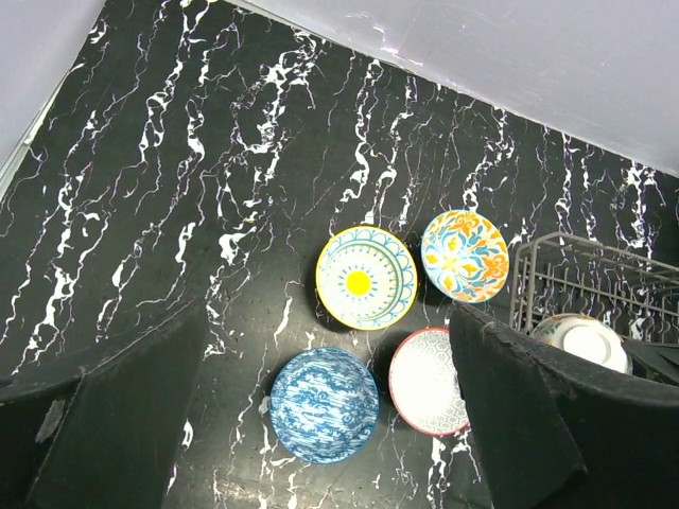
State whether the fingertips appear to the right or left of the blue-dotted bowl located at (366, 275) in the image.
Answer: left
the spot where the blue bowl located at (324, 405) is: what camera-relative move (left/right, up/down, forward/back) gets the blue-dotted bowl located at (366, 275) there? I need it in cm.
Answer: 5.3 left, then 15.0 down, then 4.8 back
